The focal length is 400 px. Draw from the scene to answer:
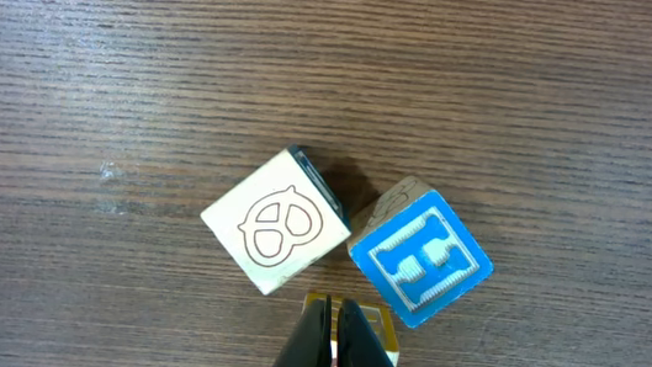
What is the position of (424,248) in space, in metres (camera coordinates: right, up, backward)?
(0.027, -0.018, -0.109)

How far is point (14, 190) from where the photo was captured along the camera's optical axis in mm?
139

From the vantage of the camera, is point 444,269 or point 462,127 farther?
point 462,127

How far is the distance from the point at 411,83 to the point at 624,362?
0.130 meters

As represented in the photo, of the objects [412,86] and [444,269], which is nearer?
[444,269]

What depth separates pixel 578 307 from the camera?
0.143 meters

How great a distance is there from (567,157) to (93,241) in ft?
0.549

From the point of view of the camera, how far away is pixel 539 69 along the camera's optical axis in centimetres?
13.0

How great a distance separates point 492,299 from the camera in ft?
0.468

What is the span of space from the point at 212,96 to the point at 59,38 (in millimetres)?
54

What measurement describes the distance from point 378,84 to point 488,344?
0.101m

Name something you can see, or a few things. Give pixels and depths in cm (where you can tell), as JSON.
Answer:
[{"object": "pretzel drawing", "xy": [275, 222], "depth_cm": 10.8}, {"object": "yellow-edged cube", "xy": [372, 323]}]

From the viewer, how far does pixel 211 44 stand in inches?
5.14

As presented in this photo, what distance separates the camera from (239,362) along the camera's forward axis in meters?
0.148

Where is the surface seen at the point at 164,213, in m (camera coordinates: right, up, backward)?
(-0.056, -0.010, -0.140)

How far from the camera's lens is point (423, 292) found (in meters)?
0.111

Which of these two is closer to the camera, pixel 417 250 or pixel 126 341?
pixel 417 250

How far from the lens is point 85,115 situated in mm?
135
